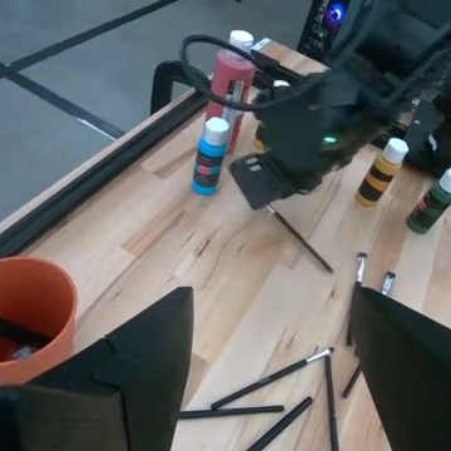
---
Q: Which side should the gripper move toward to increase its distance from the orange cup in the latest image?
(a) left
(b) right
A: (b)
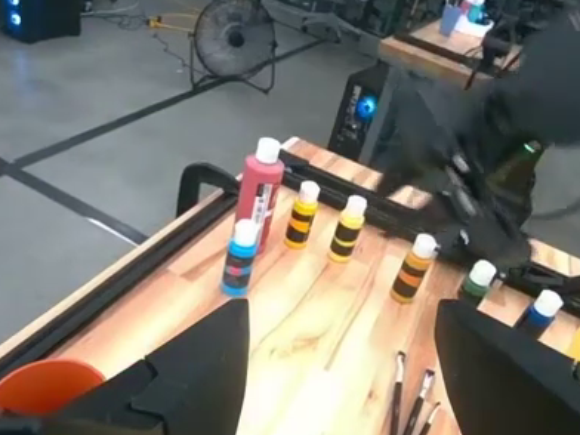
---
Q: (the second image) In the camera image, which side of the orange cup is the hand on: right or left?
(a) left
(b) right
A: (b)
